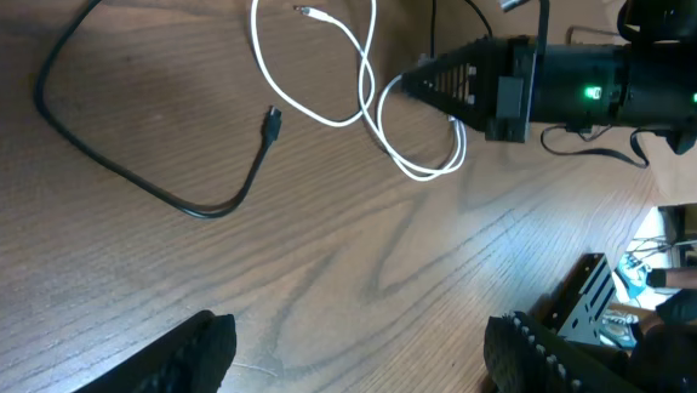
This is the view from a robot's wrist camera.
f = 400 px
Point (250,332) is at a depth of 251 millimetres.
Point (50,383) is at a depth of 192 millimetres.
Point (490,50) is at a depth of 267 millimetres.
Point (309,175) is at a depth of 292 millimetres.
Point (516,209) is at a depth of 450 millimetres.
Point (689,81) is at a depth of 229 millimetres.
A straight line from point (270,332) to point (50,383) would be 114 millimetres long.
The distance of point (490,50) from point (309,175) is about 154 millimetres.
